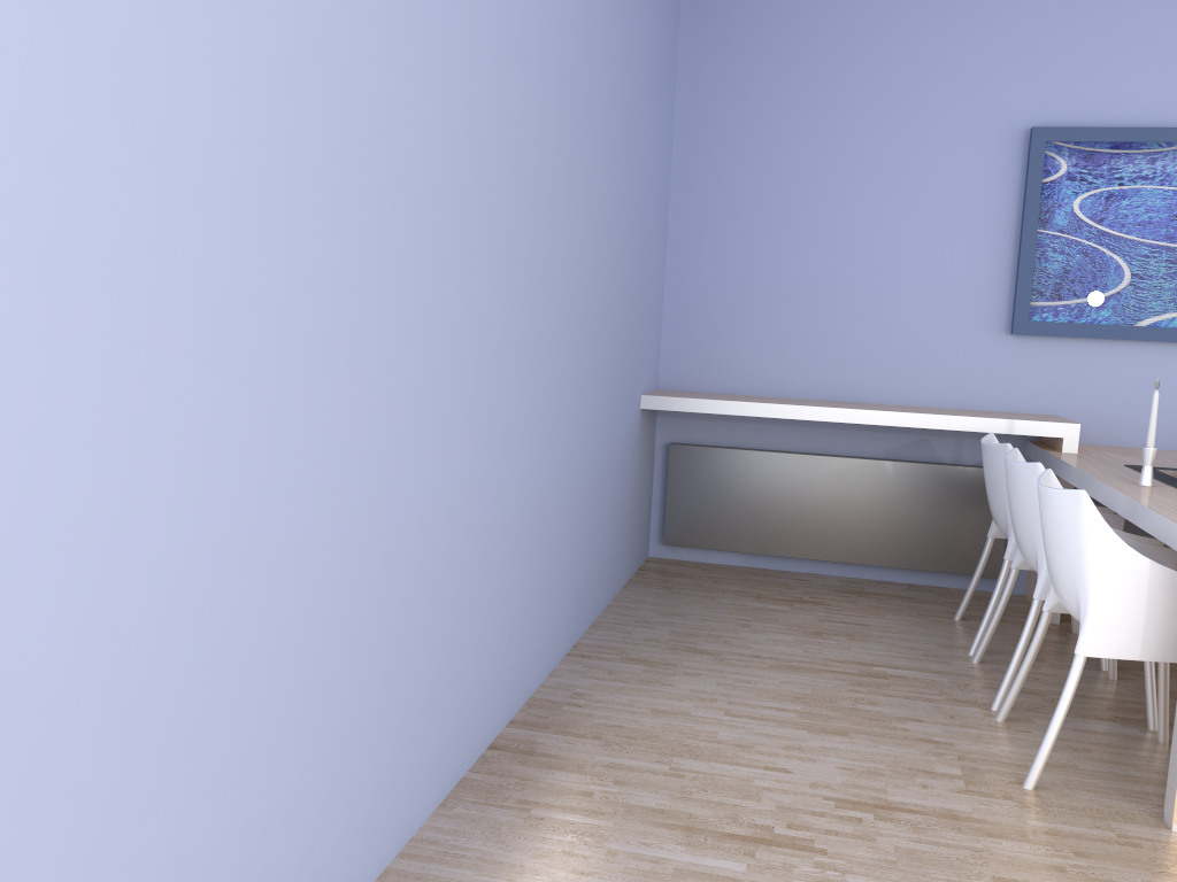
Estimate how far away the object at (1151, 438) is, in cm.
327.3
